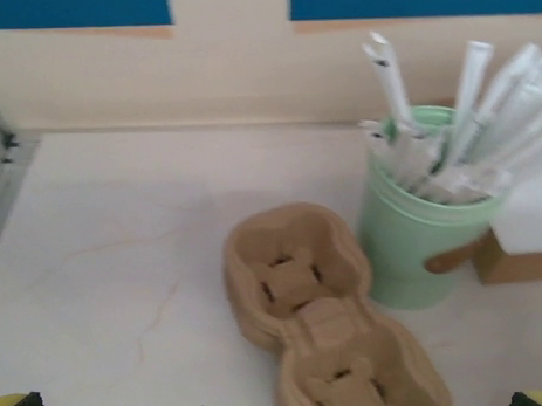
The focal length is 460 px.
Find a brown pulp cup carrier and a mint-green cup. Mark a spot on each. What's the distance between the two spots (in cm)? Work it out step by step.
Brown pulp cup carrier: pixel (362, 397), depth ≈ 34.2 cm
Mint-green cup: pixel (413, 239), depth ≈ 34.7 cm
Offset across the image ≈ 12.4 cm
Depth offset = 34.7 - 34.2 = 0.5 cm
Distance = √(offset across the image² + depth offset²) = √(12.4² + 0.5²) = 12.4 cm
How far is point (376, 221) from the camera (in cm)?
36.5
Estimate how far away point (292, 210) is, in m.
0.382
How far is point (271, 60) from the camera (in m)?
0.530
